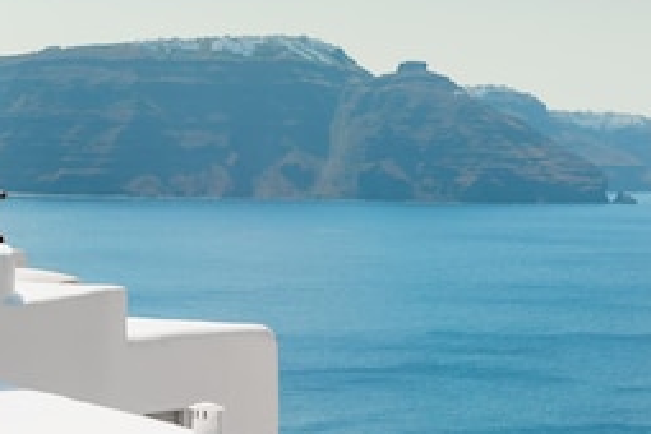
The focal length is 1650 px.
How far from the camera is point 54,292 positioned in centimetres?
1588

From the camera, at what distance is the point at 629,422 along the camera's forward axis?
252 ft

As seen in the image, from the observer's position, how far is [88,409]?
11526 millimetres

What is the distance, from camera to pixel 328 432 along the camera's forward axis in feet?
241

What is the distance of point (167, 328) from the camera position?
17928 millimetres
